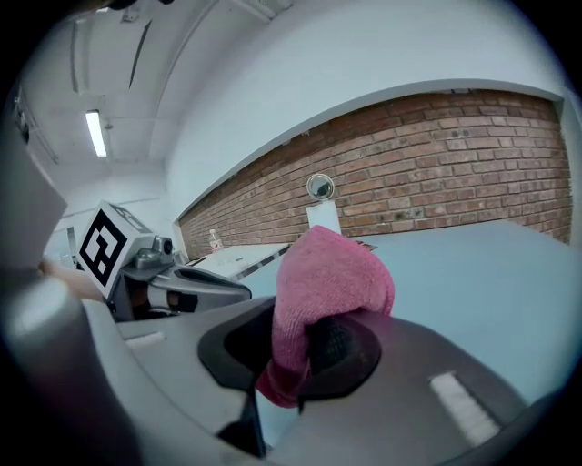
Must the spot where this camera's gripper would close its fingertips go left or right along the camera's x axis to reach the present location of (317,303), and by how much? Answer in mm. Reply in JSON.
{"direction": "right", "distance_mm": 20}

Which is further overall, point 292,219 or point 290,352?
point 292,219

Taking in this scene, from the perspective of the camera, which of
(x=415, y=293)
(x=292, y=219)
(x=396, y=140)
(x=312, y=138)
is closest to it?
(x=415, y=293)

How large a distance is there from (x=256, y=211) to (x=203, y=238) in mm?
1498

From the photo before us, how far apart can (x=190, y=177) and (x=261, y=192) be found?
1347mm

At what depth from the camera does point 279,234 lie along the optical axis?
1.041 m

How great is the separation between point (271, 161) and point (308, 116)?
1.423 ft

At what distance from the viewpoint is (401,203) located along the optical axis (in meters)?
0.565

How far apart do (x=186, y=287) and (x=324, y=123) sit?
36.45 inches

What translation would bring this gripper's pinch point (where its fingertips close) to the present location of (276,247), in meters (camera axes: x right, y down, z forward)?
(-0.117, 0.072, 0.875)

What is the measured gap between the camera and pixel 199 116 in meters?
1.199

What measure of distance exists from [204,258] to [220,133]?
3.726ft

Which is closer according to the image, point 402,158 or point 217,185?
point 402,158

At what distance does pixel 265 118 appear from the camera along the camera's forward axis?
73.1 cm

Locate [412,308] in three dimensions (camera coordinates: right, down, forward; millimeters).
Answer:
(215, 142, 183)

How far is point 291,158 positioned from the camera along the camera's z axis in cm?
84.7

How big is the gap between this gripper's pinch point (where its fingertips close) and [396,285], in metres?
0.296

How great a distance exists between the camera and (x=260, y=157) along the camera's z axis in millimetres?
990

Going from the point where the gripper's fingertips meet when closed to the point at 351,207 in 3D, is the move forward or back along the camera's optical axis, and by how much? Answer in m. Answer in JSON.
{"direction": "forward", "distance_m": 0.606}

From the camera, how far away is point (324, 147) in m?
0.716

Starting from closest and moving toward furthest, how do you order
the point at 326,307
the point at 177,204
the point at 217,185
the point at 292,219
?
the point at 326,307 → the point at 292,219 → the point at 217,185 → the point at 177,204

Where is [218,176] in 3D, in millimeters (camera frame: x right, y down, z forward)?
(-707, -505, 1145)

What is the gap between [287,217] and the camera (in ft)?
3.164

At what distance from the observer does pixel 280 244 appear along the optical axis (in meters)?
1.022

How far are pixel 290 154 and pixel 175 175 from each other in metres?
2.639

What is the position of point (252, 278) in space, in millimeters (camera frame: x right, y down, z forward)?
(-162, 187, 504)

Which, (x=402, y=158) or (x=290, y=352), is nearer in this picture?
(x=290, y=352)
